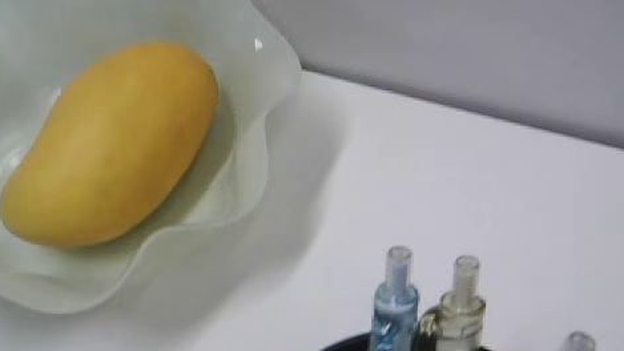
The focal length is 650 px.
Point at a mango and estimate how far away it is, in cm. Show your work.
Position in the image: (108, 144)
Endpoints: (55, 246), (178, 42)
Size in pixels = √((178 − 55)² + (246 − 42)²) = 238 px
Actual size ≈ 11.0 cm
Distance from the camera = focal length × actual size ÷ size in pixels = 650 × 11.0 ÷ 238 = 30.0 cm
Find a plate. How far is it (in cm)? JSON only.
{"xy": [258, 105], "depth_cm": 30.6}
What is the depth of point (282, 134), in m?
0.325
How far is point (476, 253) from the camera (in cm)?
28.2
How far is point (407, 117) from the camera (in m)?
0.323
